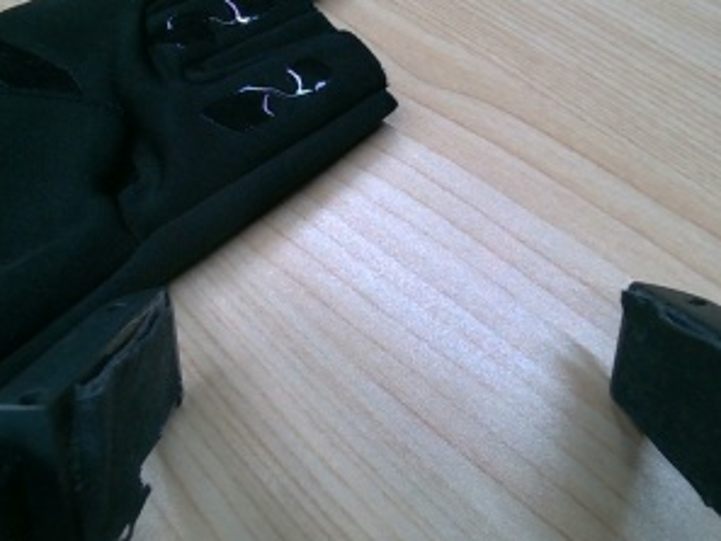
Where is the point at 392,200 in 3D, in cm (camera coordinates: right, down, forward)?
(0.8, -1.8, 13.3)

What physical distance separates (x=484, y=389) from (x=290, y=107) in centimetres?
8.1

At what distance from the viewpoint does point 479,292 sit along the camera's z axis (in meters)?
0.122

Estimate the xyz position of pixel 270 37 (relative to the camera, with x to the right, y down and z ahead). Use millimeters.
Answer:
(-25, -66, 148)

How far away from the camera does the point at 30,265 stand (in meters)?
0.097

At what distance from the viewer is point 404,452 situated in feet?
0.347

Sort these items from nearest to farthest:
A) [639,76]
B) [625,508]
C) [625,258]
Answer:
[625,508] < [625,258] < [639,76]

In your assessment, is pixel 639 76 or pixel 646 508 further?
pixel 639 76

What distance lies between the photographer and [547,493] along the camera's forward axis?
4.01 inches

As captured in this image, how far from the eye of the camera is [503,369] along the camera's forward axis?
114 mm

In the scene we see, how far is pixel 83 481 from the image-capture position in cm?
6.1

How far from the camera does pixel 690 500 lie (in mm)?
103

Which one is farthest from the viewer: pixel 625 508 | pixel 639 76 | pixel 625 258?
pixel 639 76

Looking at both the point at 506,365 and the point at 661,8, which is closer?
the point at 506,365

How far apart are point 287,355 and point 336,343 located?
0.43 inches

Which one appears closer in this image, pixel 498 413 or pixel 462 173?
pixel 498 413

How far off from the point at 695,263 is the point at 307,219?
9.0 centimetres

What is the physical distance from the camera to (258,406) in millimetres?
109

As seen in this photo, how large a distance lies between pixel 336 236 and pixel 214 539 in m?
0.070

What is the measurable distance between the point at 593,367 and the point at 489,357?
0.022 m

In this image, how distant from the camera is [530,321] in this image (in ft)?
0.391

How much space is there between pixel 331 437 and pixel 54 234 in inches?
2.68

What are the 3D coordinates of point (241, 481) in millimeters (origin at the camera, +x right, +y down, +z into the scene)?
(-23, 42, 103)
